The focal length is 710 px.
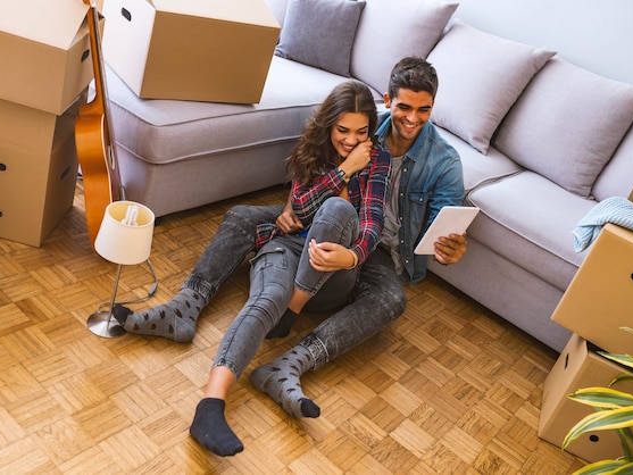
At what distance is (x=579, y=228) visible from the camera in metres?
1.95

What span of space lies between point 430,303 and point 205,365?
92cm

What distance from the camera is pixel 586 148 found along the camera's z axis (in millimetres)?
2516

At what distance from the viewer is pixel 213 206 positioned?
2535mm

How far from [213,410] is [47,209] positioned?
0.83 metres

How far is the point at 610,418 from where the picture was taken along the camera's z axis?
54.1 inches

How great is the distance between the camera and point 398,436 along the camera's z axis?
70.8 inches

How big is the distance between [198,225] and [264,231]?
0.41 m

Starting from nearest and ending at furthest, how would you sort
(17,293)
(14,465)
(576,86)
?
(14,465) → (17,293) → (576,86)

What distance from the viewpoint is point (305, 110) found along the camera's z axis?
2569mm

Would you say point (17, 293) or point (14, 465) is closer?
point (14, 465)

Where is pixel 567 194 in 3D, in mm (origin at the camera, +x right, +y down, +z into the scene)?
(899, -153, 2547)

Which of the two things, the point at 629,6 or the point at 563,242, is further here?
the point at 629,6

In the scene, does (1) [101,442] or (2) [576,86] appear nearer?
(1) [101,442]

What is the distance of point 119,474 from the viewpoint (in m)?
1.45

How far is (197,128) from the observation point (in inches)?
85.5

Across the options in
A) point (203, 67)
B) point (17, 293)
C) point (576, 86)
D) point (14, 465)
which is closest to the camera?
point (14, 465)

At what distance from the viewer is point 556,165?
2.57 meters

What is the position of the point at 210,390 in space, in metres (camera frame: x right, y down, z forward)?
(-0.24, 0.34, 1.60)

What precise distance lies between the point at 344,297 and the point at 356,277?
0.07 meters

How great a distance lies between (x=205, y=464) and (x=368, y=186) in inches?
34.9

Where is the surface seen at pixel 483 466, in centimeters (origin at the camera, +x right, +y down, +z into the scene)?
(42, 58, 179)

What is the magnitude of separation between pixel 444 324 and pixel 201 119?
3.35ft
